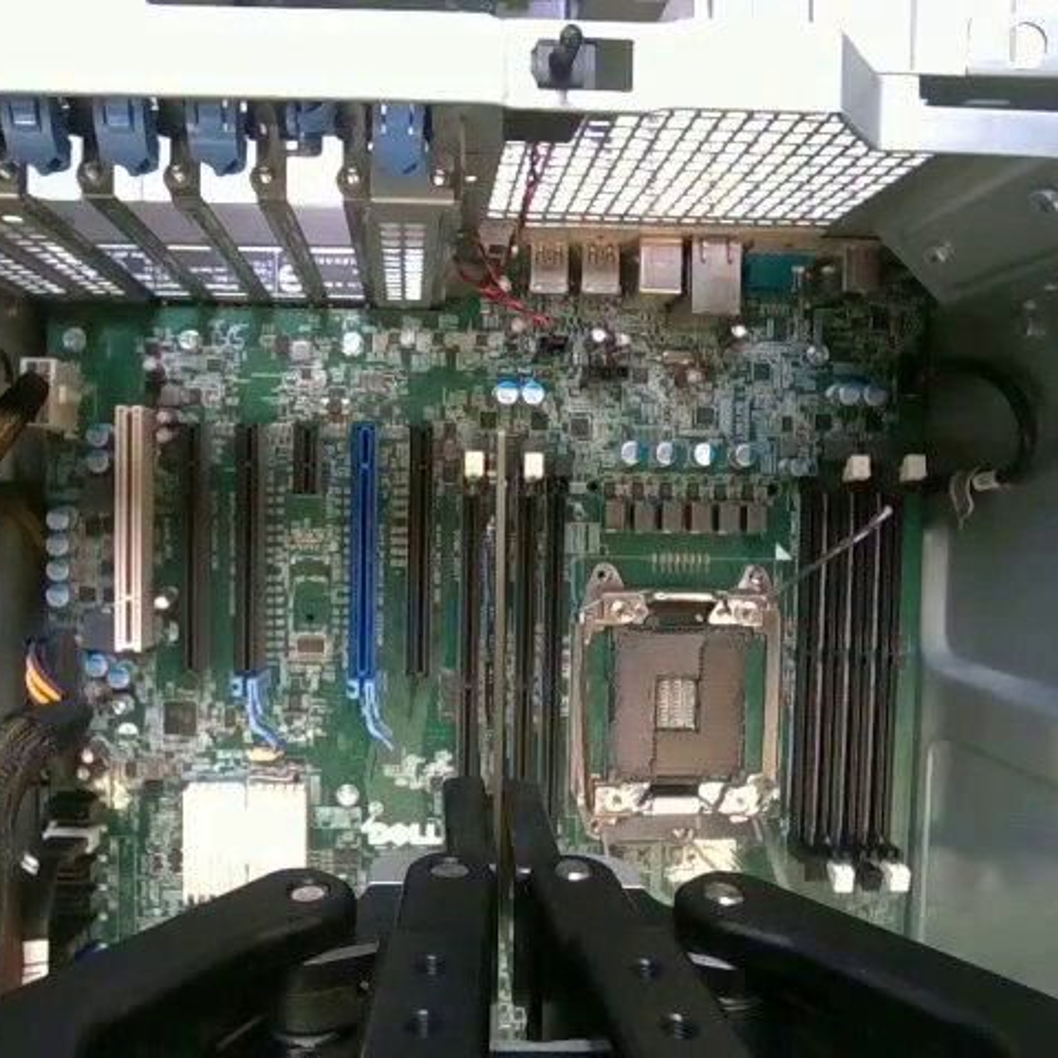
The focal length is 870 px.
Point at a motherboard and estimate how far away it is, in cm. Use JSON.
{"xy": [591, 549], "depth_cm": 31.9}
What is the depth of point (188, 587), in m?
0.309
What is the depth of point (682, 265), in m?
0.290
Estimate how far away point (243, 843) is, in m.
0.315
